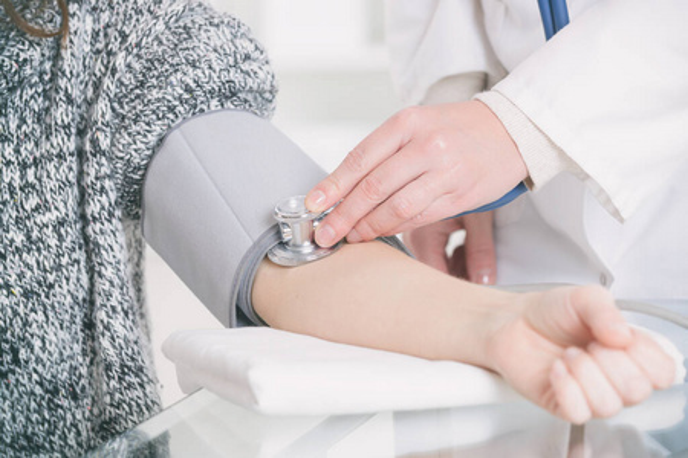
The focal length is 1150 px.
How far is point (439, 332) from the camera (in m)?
0.71
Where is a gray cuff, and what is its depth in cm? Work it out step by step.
Pixel: (222, 205)
Opposite edges: (207, 306), (237, 113)
Span in the image = sqrt((237 - 207)^2 + (306 - 113)^2) = 195 px
Real span ≈ 14.2 cm
Distance from the camera = focal length * real span / span in the image = 1150 * 14.2 / 195 = 83.7 cm
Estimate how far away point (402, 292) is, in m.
0.76
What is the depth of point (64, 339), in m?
0.83
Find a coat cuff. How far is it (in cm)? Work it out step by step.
Pixel: (541, 150)
Opposite edges: (479, 93), (623, 220)
Span in the image = sqrt((623 - 479)^2 + (220 - 93)^2) = 192 px
Real span ≈ 14.1 cm
Distance from the camera = focal length * real span / span in the image = 1150 * 14.1 / 192 = 84.5 cm
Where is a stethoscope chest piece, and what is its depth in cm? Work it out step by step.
Pixel: (297, 234)
Opposite edges: (294, 196), (300, 264)
Span in the image = sqrt((300 - 294)^2 + (264 - 196)^2) = 68 px
Real span ≈ 4.8 cm
Distance from the camera = focal length * real span / span in the image = 1150 * 4.8 / 68 = 81.2 cm
